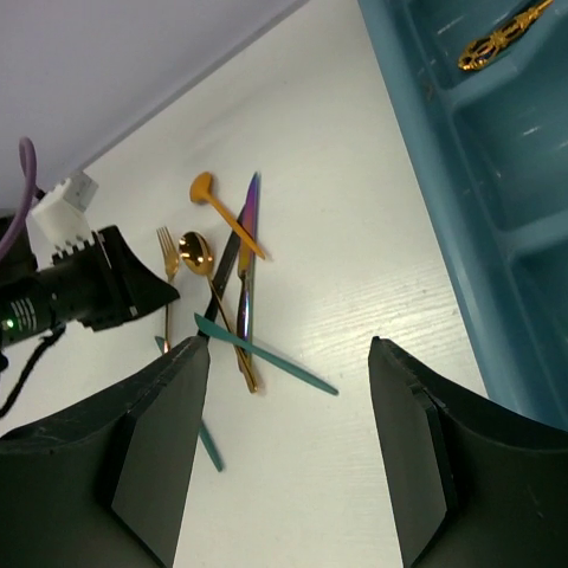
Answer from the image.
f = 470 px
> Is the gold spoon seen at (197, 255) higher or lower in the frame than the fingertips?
higher
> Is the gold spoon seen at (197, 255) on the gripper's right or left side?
left
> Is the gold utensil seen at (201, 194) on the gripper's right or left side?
left
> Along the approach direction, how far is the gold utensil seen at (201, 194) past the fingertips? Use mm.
359 millimeters
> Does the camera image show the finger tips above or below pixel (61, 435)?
above
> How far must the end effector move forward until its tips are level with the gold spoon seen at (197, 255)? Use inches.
11.2 inches
